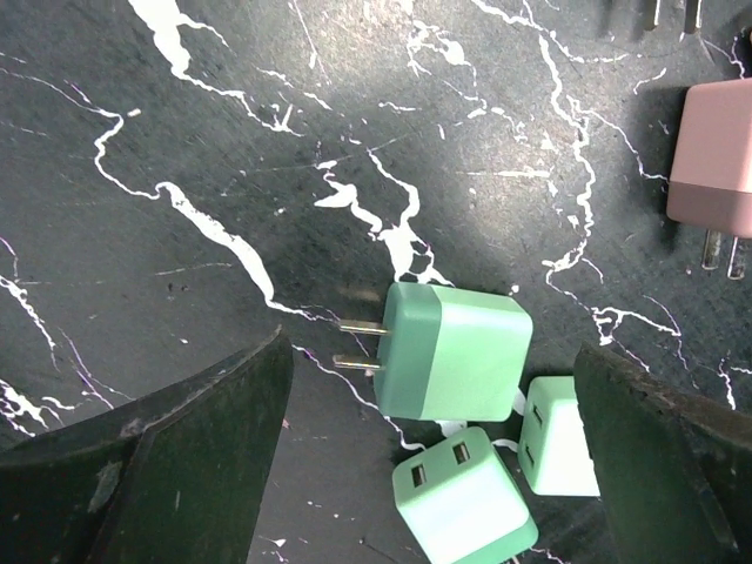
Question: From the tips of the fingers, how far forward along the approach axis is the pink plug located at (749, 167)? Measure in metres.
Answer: Around 0.037 m

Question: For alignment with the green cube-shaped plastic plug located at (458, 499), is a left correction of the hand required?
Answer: No

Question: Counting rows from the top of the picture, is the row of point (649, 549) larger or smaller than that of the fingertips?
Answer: Larger

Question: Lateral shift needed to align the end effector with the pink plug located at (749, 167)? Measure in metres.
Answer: 0.092 m to the right

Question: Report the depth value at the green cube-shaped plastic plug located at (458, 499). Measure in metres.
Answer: Around 0.180 m

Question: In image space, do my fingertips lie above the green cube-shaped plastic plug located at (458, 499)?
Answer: Yes

